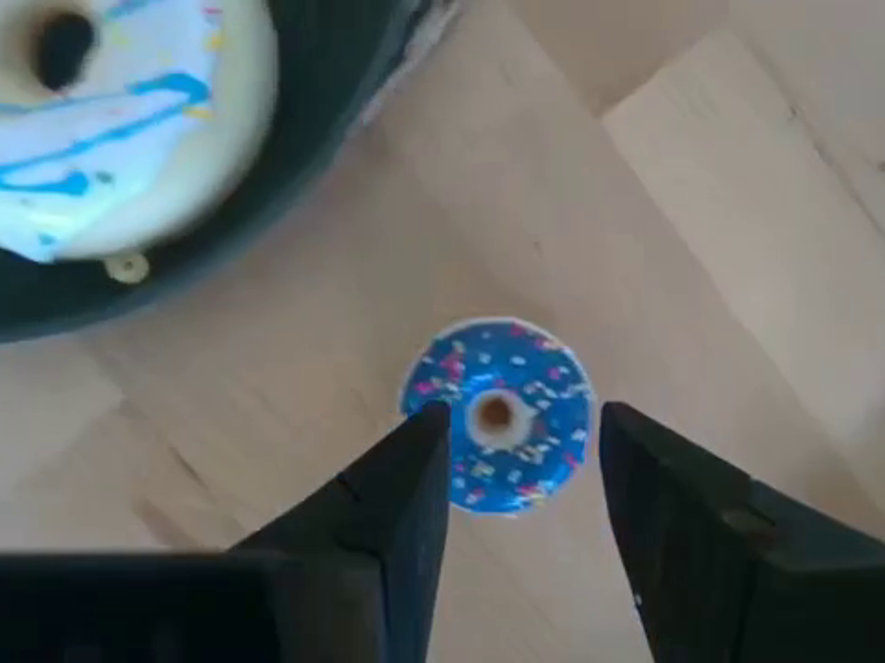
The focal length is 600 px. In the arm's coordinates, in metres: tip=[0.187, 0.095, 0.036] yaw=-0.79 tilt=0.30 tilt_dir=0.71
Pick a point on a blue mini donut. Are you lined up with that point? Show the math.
Blue mini donut: at (496, 415)
Spot straight below the gripper: (524, 396)
Offset right in the image: about -0.007 m
Offset up in the image: about -0.004 m
Image right, in the arm's axes = (cos(yaw), sin(yaw)) = (cos(-0.79), sin(-0.79)) = (0.704, -0.710)
Image up, in the arm's axes = (-sin(yaw), cos(yaw)) = (0.710, 0.704)
Move = offset right * image right + offset up * image up = -0.007 * (0.704, -0.710) + (-0.004) * (0.710, 0.704) = (-0.008, 0.002) m
Goal = tip + move = (0.187, 0.095) + (-0.008, 0.002) = (0.179, 0.097) m
Length of the move = sqrt((-0.008)^2 + 0.002^2) = 0.008 m
Lined up (within 0.02 m)? 0.008 < 0.02, so yes
